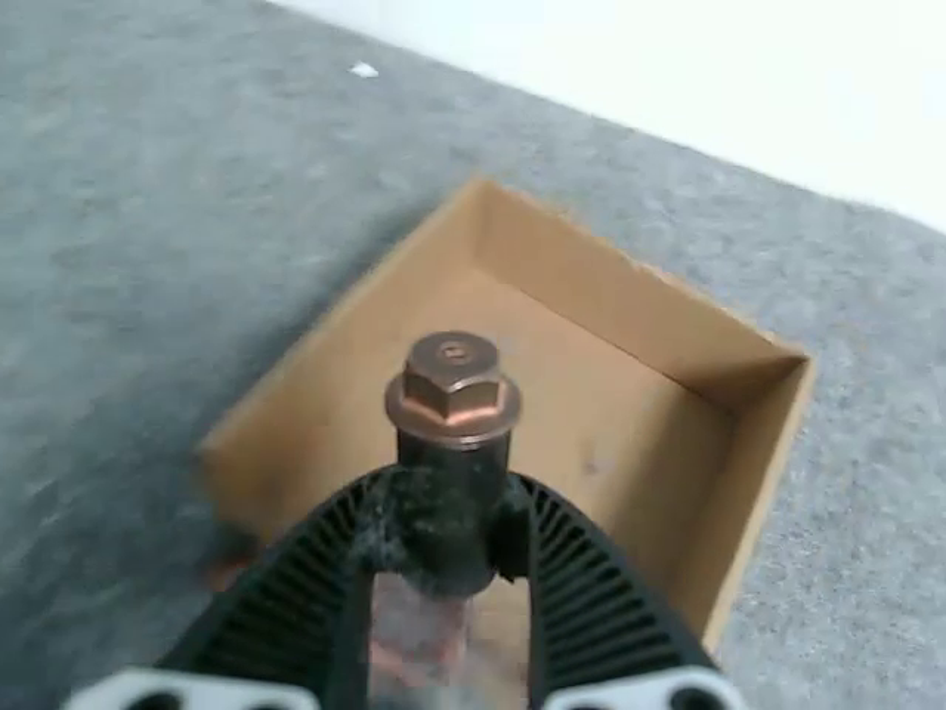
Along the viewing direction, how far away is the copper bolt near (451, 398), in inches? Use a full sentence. Along the camera's viewing axis, the copper bolt near (451, 398) is 3.8 in out.
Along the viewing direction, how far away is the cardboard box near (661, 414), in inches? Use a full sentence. Along the camera's viewing axis, the cardboard box near (661, 414) is 11.1 in out.
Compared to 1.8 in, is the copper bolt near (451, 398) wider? nope
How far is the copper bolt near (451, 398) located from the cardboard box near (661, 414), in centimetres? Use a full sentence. A string stretched from the copper bolt near (451, 398) to the cardboard box near (661, 414) would measure 20.4 cm.
